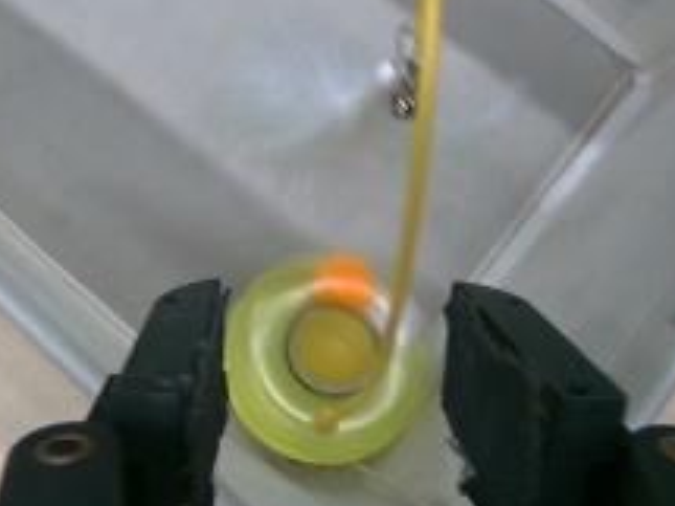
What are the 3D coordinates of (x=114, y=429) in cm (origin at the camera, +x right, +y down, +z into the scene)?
(-2.5, 2.0, 7.3)

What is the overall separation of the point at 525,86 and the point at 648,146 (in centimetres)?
8.6

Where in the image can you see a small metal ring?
(403, 80)

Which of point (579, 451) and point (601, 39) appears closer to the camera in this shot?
point (579, 451)

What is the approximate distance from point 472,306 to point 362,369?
0.171 m

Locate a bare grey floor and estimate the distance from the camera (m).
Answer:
(130, 108), 0.341 m

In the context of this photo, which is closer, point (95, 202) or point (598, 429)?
point (598, 429)

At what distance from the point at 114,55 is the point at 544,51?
0.720 ft

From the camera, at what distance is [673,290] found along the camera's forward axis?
16.5 centimetres

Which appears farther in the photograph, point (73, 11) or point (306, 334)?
point (73, 11)

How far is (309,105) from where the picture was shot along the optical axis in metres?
0.350

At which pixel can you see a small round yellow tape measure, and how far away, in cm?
(328,359), 26.8 cm

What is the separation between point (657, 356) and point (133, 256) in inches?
9.72

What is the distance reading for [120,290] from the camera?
1.063 feet

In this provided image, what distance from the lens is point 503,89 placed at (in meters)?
0.360

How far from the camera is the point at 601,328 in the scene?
0.187m

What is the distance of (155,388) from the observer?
75 mm

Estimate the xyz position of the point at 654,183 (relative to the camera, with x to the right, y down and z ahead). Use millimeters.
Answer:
(107, -23, 245)

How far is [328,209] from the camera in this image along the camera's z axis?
341 mm

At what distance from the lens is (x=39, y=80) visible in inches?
13.34
